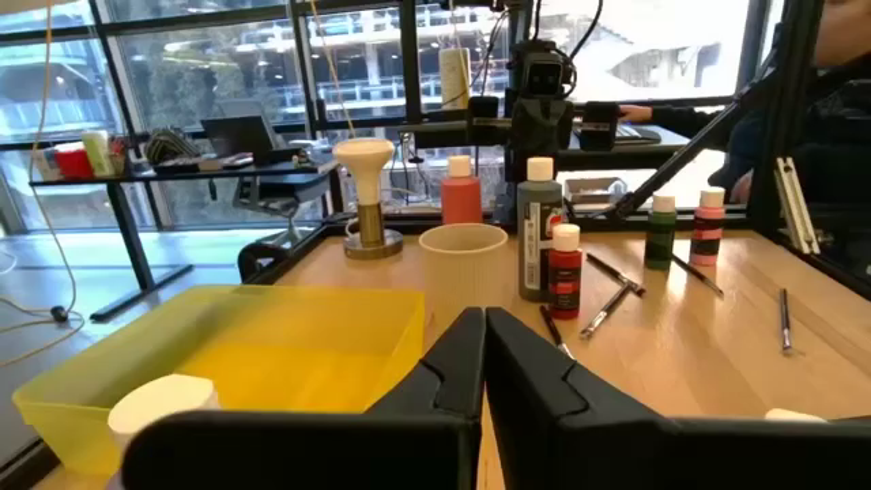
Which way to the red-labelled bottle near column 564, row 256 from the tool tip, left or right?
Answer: Right
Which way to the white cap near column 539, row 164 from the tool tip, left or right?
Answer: Right
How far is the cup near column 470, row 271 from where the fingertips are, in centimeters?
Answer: About 28.0 cm
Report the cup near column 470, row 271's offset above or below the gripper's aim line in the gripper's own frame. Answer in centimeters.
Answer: Down 9.6 cm
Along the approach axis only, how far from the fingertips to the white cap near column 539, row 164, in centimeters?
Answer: About 37.8 cm
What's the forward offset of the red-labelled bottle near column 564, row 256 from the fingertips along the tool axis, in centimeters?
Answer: About 32.3 cm
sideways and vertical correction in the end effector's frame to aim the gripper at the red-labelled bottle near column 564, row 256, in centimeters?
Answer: Right 11.5 cm / down 10.4 cm
